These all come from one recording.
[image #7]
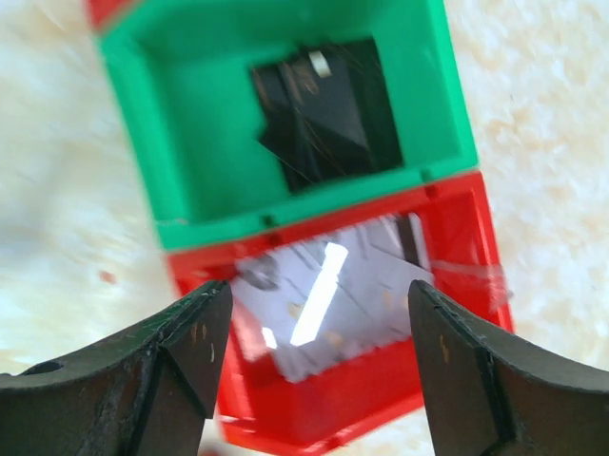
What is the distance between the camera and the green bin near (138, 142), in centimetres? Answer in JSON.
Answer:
{"estimate_cm": 22.2}
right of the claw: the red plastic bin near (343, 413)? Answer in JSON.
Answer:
{"estimate": true}
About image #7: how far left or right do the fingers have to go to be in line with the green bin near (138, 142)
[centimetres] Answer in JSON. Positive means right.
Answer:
{"right_cm": -9.8}
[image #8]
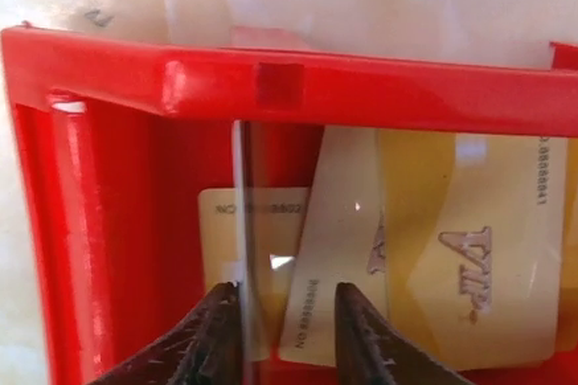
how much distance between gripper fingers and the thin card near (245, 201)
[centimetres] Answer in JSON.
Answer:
{"estimate_cm": 3.2}
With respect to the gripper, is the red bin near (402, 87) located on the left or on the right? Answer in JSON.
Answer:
{"estimate": "right"}
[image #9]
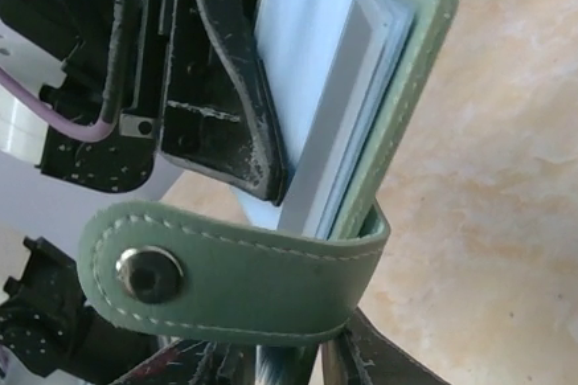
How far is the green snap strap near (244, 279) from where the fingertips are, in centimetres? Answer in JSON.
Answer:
{"estimate_cm": 5.1}
